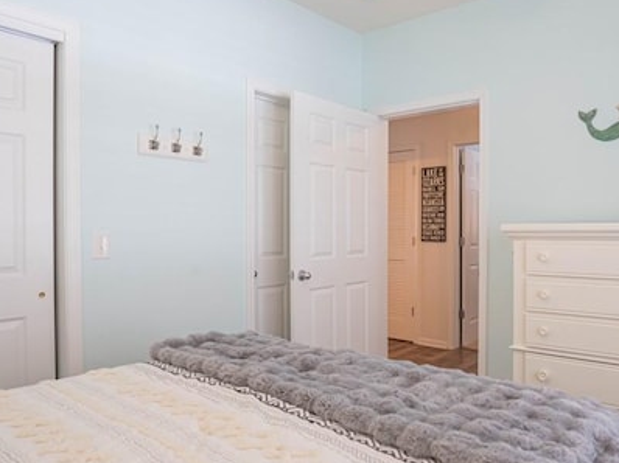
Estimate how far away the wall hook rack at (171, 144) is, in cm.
257.4
